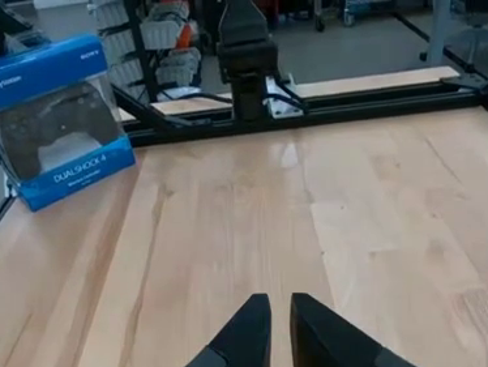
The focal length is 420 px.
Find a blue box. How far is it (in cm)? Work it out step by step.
Location: (39, 92)
Endpoints: (23, 51), (86, 184)
Size in pixels = sqrt((86 - 23)**2 + (184 - 51)**2) = 147 px
True size ~ 18.4 cm
Distance = focal length * true size / size in pixels = 420 * 18.4 / 147 = 52.6 cm
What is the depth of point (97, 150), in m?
0.600
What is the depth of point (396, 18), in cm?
377.4
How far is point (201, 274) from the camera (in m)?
0.438
